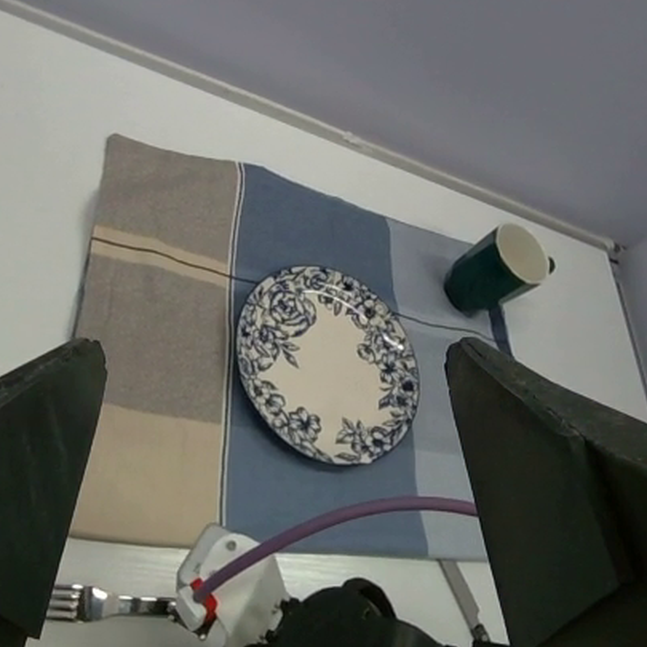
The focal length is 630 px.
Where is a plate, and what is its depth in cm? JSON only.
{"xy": [329, 373], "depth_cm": 64.4}
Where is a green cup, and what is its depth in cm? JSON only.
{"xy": [507, 264], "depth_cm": 70.0}
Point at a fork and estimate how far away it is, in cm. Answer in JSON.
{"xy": [74, 601], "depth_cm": 45.0}
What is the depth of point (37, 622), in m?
0.114
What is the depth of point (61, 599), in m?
0.447
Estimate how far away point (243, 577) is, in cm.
35.1
